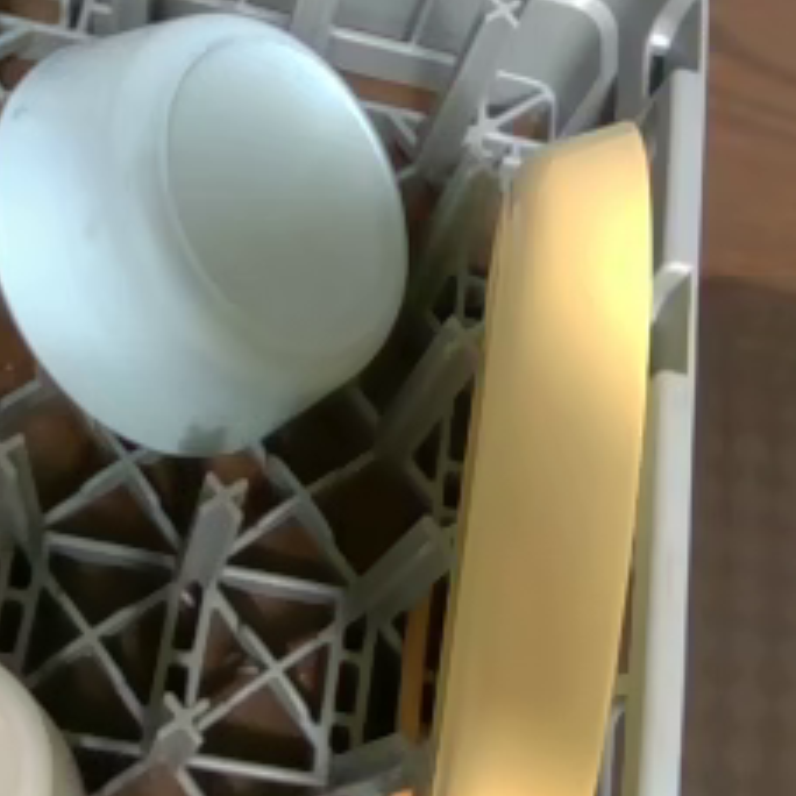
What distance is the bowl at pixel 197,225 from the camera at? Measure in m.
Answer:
0.262
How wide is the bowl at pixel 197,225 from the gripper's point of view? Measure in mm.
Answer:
110
